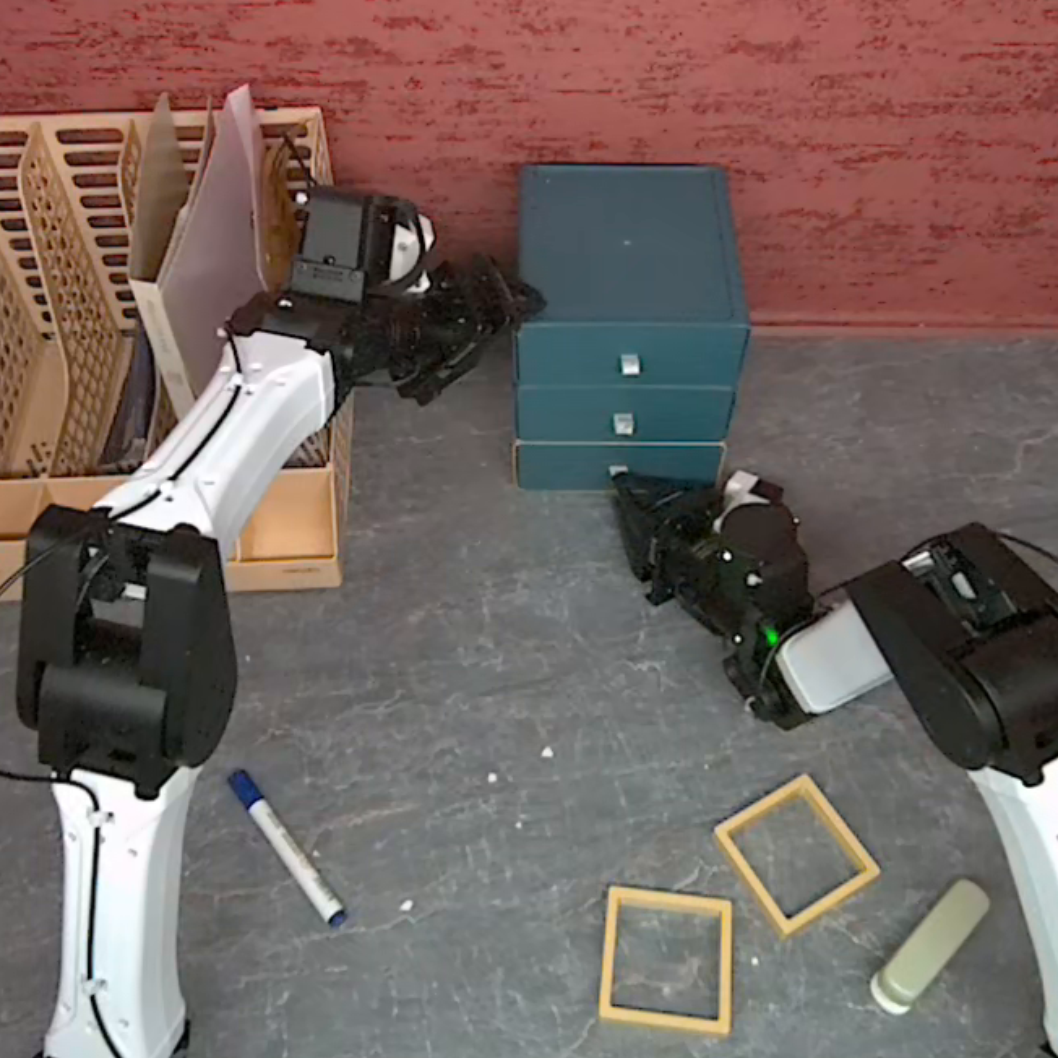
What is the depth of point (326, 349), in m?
0.712
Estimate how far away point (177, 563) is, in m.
0.559
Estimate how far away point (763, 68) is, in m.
1.029
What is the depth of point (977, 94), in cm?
105.1
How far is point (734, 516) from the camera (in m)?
0.892
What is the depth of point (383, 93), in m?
1.050
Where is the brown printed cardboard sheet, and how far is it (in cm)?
(156, 154), 98.7 cm
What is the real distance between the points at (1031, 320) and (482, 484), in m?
0.632
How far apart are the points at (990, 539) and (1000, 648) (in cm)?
7.9
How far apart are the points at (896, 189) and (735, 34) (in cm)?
24.4
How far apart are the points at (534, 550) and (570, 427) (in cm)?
12.3
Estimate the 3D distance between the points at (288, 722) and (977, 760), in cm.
55.0
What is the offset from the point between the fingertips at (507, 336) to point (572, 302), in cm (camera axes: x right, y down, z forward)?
5.3, -2.6, -1.7
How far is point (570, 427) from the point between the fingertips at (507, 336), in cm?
10.6
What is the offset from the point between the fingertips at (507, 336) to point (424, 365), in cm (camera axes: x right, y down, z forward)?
-5.9, 3.0, -9.4
